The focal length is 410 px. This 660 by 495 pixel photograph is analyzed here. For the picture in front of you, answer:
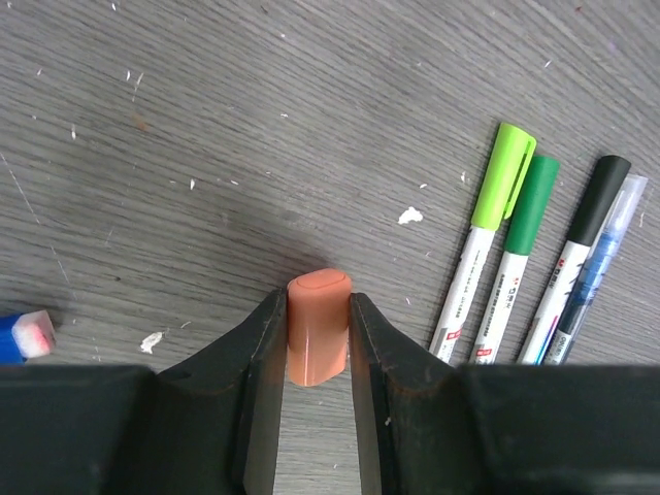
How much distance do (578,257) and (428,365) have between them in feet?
0.492

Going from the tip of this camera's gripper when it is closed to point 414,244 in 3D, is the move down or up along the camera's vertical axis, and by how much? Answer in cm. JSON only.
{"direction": "up", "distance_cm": 2.1}

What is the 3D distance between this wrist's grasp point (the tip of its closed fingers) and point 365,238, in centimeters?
3.0

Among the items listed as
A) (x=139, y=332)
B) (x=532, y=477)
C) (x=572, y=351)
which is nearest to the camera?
(x=532, y=477)

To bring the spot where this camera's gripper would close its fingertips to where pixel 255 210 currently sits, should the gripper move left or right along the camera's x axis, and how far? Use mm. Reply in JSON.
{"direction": "left", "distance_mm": 21}

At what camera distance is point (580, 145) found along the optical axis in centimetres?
18.0

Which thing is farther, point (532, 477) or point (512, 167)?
point (512, 167)

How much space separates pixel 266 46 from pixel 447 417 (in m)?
0.118

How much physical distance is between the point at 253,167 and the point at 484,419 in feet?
0.375

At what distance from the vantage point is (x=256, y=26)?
120 millimetres

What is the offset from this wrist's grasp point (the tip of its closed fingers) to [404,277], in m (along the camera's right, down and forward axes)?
(0.036, -0.007, 0.020)

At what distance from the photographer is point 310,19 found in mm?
125

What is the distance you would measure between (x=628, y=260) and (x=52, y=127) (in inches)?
10.53

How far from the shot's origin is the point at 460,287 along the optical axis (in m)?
0.171

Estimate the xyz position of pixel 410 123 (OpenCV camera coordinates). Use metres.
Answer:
(0.032, -0.047, 0.148)

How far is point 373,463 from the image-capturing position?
74 millimetres

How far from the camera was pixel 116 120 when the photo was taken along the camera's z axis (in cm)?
11.6

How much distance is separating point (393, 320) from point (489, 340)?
0.050 m

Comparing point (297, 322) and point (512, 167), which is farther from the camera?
point (512, 167)

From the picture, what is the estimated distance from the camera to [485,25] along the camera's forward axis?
146mm

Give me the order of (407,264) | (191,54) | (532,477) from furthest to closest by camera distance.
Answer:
(407,264), (191,54), (532,477)

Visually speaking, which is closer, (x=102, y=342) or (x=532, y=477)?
(x=532, y=477)

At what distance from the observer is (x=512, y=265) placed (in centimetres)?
17.6

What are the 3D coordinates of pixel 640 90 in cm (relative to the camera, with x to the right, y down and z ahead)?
(14.4, -7.4, 18.2)

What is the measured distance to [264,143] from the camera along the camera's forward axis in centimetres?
13.2

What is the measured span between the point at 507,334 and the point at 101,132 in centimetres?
19.5

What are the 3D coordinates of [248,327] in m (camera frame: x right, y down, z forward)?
(-0.020, 0.019, 0.104)
